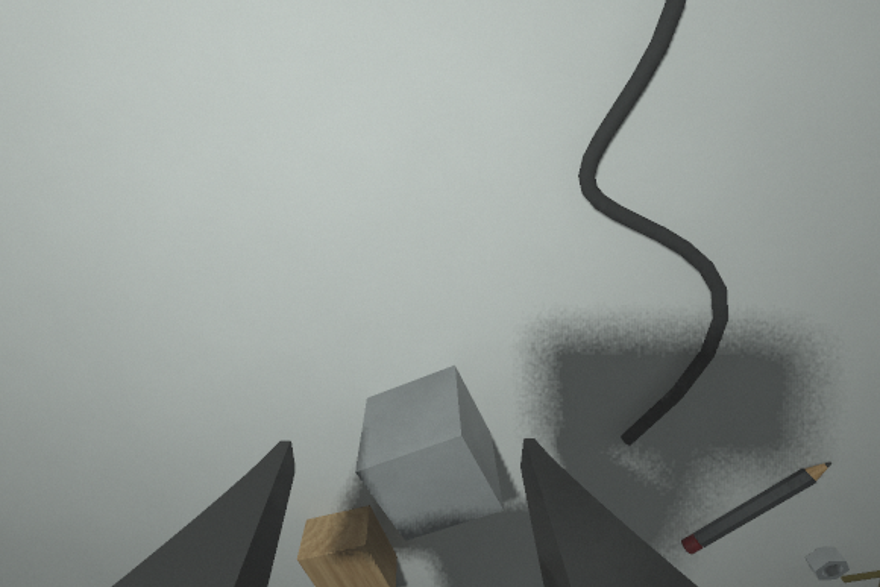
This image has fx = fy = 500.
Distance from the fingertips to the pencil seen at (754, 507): 0.255 metres.
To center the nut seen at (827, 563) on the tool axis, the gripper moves 0.264 metres to the right and 0.178 metres down.
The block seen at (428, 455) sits 0.057 metres from the gripper's fingertips.
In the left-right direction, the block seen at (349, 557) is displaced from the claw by 0.038 metres to the left.
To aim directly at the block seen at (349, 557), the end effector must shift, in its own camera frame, down.
